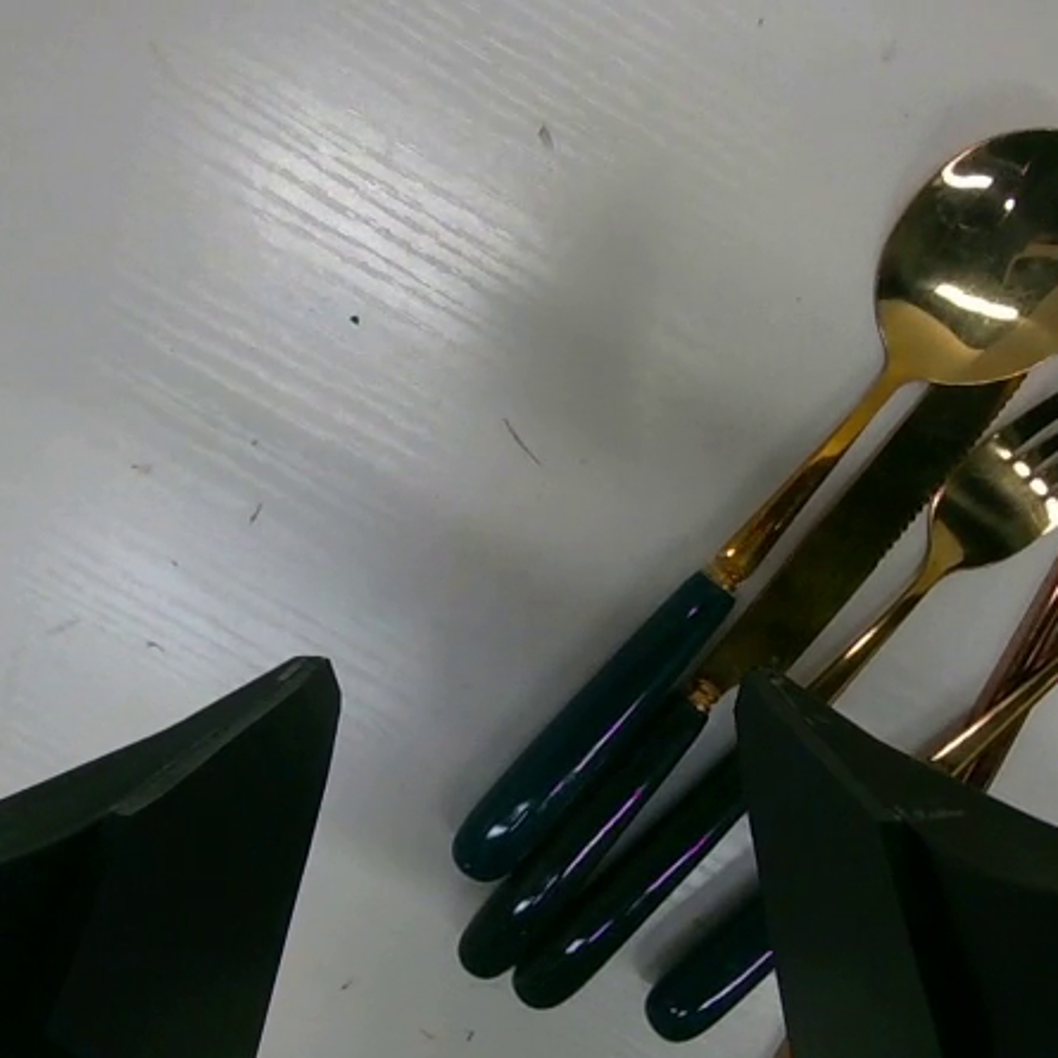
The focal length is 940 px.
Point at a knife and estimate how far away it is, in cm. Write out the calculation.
Pixel: (833, 559)
Edges: (475, 973), (981, 386)
Span in the image = √((981 − 475)² + (973 − 386)²) = 775 px
Physical span ≈ 16.4 cm
Depth = focal length × physical span ÷ span in the image = 940 × 16.4 ÷ 775 = 19.9 cm
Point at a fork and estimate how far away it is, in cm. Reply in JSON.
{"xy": [1028, 476], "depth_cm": 18.8}
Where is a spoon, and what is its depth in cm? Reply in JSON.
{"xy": [1006, 255], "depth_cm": 17.4}
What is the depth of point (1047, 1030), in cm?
5.7
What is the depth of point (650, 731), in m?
0.198
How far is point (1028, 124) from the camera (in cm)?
17.3
